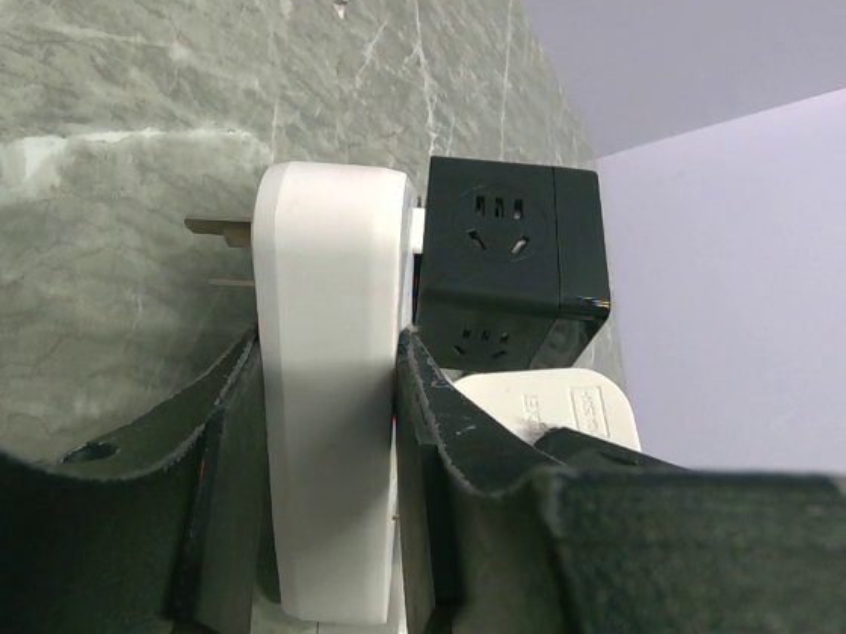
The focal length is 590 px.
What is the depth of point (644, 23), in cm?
64.6
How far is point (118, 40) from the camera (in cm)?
16.9
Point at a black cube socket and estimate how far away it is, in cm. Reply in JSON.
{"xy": [515, 293], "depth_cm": 18.1}
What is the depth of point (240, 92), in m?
0.211
